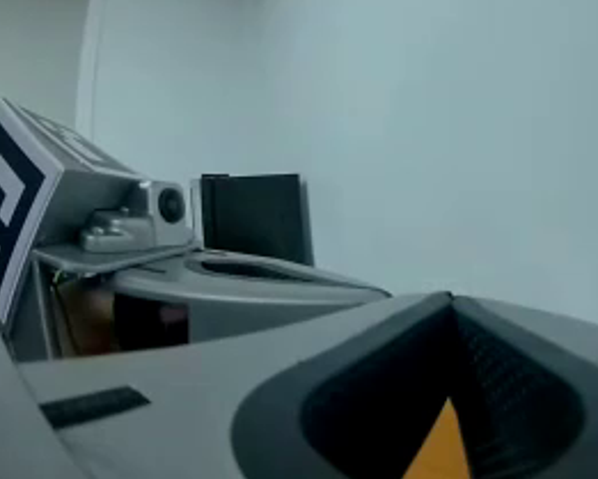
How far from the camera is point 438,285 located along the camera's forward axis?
82.9 cm

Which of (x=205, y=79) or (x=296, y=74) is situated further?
(x=205, y=79)

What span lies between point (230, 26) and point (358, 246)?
6.738ft

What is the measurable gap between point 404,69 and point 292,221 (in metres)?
0.846

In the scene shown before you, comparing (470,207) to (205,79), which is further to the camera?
(205,79)

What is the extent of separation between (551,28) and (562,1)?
0.056 m

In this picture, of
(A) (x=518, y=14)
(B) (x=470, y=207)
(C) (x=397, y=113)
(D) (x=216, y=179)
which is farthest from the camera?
(D) (x=216, y=179)

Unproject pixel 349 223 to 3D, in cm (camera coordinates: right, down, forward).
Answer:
(16.5, -5.1, 120.8)

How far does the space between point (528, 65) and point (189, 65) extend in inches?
92.15

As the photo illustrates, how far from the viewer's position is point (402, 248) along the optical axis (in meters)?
0.948

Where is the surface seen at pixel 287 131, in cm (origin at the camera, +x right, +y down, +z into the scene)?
(-7.4, -50.2, 168.5)

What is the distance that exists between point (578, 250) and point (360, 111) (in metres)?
0.780

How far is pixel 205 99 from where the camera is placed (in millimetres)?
2344

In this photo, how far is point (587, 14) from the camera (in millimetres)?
328

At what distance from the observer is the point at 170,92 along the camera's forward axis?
2.291m

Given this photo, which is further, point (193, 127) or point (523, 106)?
point (193, 127)

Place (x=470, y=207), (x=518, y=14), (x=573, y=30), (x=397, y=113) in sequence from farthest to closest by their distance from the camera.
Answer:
(x=397, y=113), (x=470, y=207), (x=518, y=14), (x=573, y=30)

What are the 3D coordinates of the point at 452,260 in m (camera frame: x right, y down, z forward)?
(0.338, 0.062, 0.765)

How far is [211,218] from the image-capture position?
1.455 metres

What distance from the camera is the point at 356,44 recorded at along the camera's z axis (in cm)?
103.0

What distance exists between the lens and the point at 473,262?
703 millimetres

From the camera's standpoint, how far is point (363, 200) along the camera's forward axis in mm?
1099

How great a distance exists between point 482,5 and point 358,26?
56.1cm
